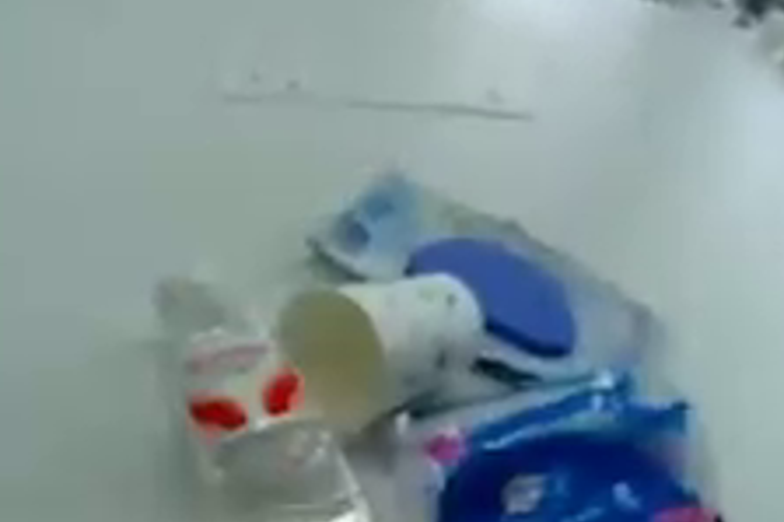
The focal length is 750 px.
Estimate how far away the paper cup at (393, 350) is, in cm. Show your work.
Physical span ≈ 5.4 cm
Opposite edges: (359, 286), (418, 394)
Span in pixels = √((418 - 359)² + (394 - 286)²) = 123 px
Distance = focal length · physical span / span in pixels = 750 · 5.4 / 123 = 32.9 cm
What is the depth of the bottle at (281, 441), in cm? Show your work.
Physical span ≈ 5.2 cm
Opposite edges: (202, 472), (326, 425)
Span in pixels = √((326 - 202)² + (472 - 425)²) = 133 px
Distance = focal length · physical span / span in pixels = 750 · 5.2 / 133 = 29.3 cm
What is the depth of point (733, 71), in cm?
105.6
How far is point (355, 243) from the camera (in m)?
0.437
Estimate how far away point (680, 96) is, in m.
0.859
